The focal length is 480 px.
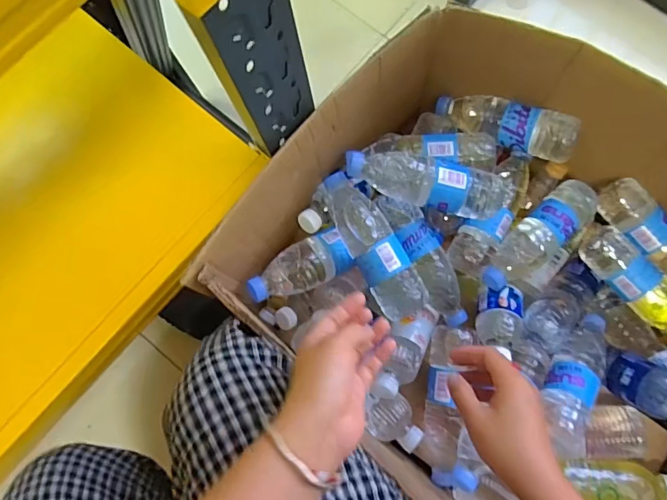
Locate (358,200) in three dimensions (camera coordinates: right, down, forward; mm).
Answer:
(34, -66, 649)

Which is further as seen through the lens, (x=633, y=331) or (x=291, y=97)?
(x=633, y=331)

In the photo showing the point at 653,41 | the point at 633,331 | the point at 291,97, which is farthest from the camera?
the point at 653,41

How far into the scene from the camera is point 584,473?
59.9 centimetres

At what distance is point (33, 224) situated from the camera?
0.65 meters

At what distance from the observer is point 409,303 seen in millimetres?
615

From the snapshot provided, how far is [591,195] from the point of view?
0.67 m

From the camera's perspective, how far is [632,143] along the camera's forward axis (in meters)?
0.63

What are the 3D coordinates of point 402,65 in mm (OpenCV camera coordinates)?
(90, -236, 612)

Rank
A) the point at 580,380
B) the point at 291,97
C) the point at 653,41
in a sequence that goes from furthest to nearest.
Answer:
1. the point at 653,41
2. the point at 580,380
3. the point at 291,97

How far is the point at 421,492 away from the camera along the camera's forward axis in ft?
2.00

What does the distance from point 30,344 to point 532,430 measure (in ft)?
2.07

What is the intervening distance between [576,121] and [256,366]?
0.52 m

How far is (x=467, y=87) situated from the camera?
2.298 ft

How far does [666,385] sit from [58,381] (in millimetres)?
717

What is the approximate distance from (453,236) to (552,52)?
271mm

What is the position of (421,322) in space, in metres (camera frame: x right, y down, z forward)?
(0.124, 0.101, 0.671)

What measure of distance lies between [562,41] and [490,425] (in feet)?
1.48

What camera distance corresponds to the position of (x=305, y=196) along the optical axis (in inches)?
26.83

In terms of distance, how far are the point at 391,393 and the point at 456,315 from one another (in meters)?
0.14

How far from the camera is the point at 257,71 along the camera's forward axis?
1.407ft

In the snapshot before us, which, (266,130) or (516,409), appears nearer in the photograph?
(516,409)

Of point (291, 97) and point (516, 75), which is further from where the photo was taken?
point (516, 75)
